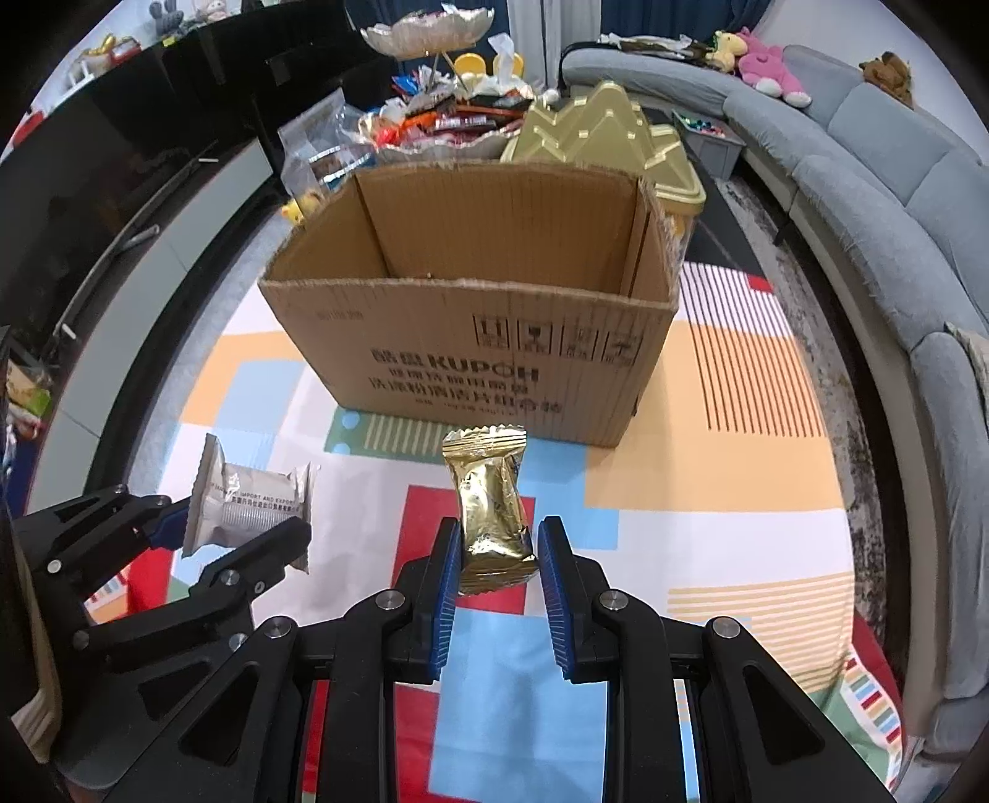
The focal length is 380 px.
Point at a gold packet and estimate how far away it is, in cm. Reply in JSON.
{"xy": [482, 458], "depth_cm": 12.2}
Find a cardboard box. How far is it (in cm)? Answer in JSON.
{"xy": [479, 294], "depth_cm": 16.1}
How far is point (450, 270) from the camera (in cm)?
32.7
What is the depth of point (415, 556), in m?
0.257
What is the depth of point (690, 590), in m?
0.228
